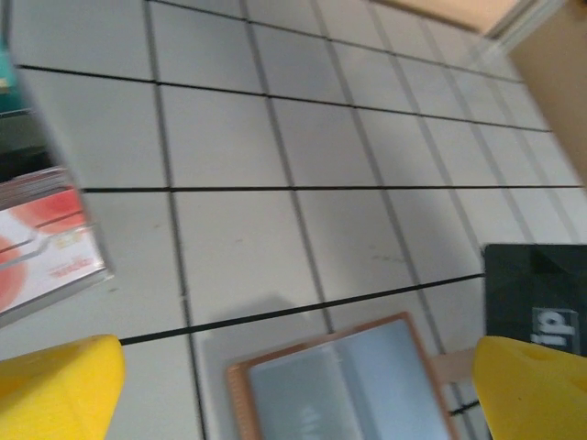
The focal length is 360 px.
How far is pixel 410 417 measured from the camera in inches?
10.08

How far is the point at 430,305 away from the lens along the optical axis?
0.316 metres

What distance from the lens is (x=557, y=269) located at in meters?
0.150

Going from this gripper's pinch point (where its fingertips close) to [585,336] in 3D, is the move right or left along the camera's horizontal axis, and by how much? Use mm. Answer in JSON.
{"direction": "right", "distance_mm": 117}

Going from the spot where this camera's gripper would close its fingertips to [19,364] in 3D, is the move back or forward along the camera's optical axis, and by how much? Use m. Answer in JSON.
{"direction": "back", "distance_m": 0.020}

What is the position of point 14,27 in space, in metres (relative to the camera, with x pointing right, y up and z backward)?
(-0.203, 0.143, -0.263)

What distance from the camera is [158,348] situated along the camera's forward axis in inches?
8.43

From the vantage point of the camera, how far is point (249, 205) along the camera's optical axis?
282 mm

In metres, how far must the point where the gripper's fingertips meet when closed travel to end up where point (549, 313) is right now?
0.120

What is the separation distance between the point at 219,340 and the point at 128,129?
0.166m

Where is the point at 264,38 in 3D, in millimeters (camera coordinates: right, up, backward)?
(-28, 192, -376)

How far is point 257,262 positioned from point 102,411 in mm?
181

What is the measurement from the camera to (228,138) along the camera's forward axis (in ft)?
0.989

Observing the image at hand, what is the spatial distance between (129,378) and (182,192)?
126 mm

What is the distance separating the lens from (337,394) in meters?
0.241

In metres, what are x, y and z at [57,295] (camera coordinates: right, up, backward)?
(-0.133, -0.042, -0.204)

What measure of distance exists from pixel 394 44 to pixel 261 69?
229 mm

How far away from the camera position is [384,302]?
0.974ft

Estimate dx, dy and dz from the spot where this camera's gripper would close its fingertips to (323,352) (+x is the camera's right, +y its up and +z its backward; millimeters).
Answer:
(21, -56, -158)

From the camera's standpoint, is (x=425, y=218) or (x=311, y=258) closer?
(x=311, y=258)

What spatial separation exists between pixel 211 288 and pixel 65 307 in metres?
0.084

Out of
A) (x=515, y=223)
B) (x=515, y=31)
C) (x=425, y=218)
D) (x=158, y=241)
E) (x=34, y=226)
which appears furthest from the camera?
(x=515, y=31)

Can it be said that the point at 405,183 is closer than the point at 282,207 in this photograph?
No

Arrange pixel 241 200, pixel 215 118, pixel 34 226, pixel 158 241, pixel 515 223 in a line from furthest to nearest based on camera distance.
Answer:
pixel 515 223, pixel 215 118, pixel 241 200, pixel 158 241, pixel 34 226

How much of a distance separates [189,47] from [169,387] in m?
0.281

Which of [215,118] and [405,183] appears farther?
[405,183]

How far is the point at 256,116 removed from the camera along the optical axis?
0.324 metres
